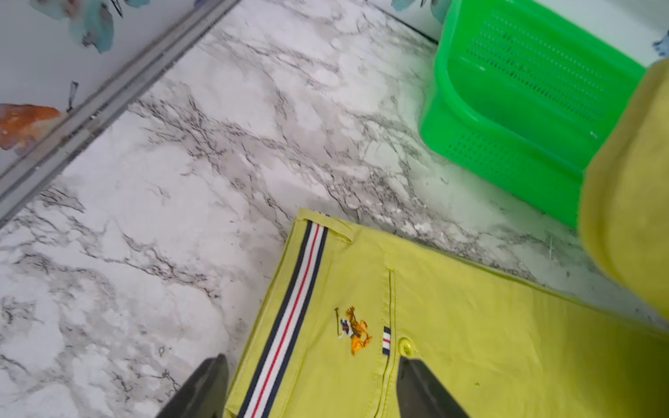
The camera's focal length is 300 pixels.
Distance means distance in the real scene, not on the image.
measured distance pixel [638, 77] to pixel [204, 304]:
0.637m
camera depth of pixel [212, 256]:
0.273m
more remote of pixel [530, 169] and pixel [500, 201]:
pixel [500, 201]
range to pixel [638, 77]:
0.460m
